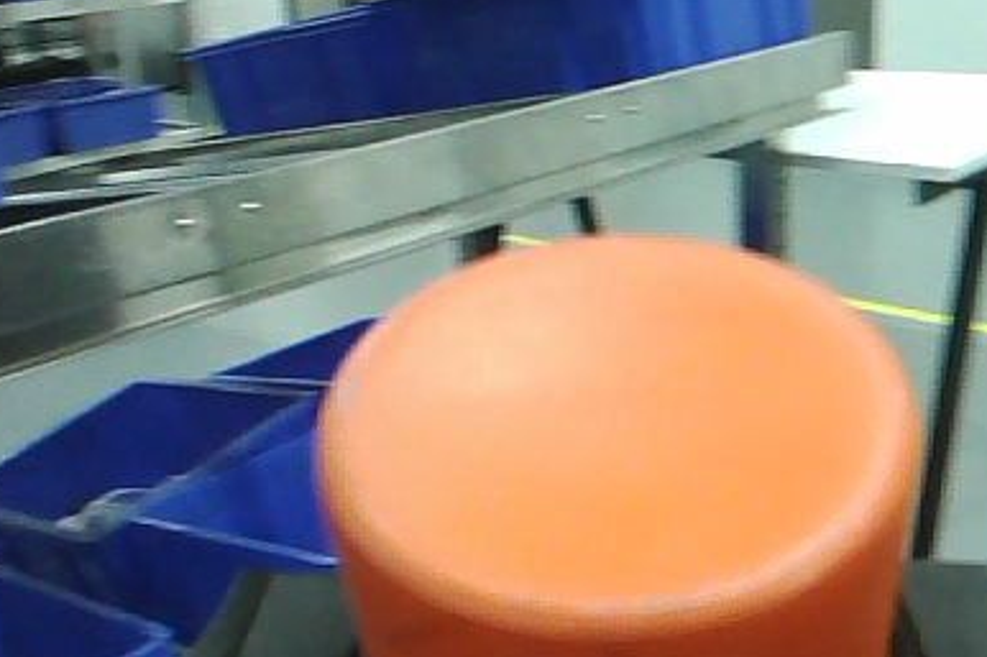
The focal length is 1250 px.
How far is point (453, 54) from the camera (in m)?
1.286
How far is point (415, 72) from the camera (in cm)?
132.8
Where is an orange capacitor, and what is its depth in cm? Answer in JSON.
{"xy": [622, 553], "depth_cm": 7.6}
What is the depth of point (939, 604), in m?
0.101
